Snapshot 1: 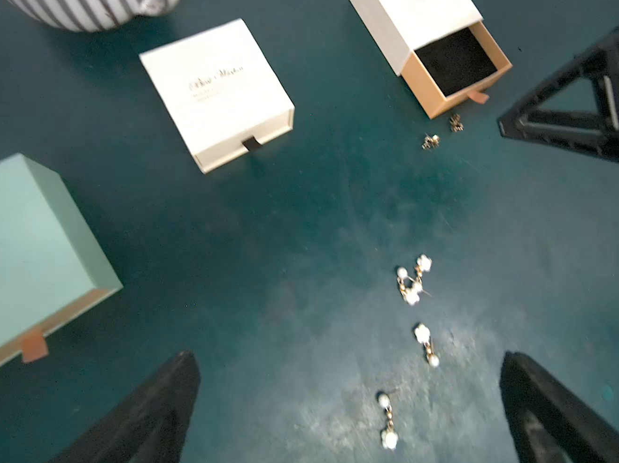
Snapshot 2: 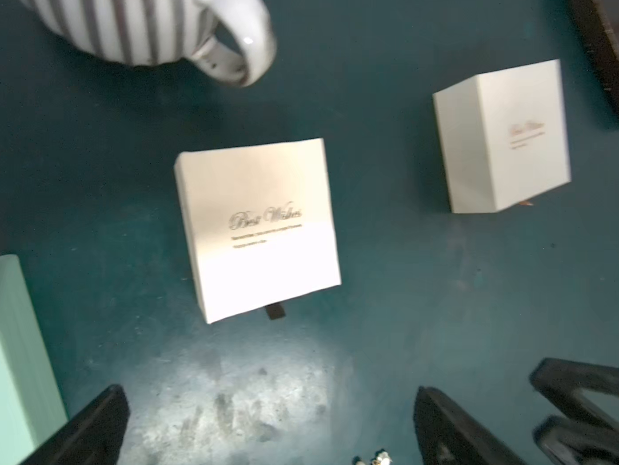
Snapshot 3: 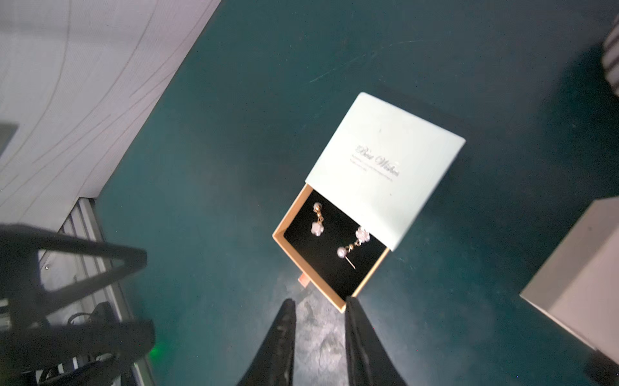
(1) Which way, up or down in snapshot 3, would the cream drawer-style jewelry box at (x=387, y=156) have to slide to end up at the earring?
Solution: down
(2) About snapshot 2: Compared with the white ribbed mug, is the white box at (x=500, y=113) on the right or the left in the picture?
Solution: right
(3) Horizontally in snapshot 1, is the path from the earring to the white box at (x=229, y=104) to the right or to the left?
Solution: left
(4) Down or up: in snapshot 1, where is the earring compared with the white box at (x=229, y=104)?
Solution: down
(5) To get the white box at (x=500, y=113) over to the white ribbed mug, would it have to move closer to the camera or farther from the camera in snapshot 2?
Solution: closer
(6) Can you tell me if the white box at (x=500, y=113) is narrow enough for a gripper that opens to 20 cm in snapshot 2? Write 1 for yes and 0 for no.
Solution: 1
